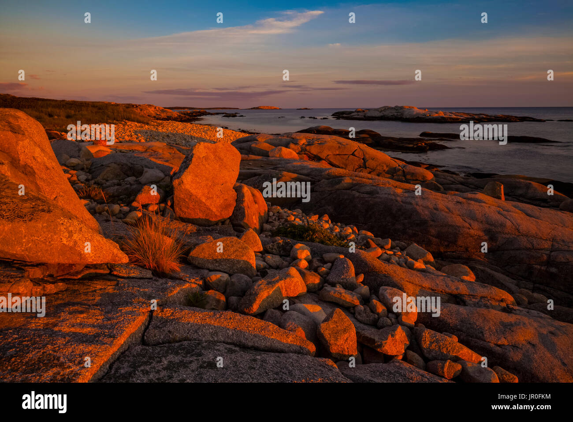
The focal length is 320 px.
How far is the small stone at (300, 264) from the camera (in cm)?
661.7
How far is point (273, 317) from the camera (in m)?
4.885
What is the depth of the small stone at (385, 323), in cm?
529.3
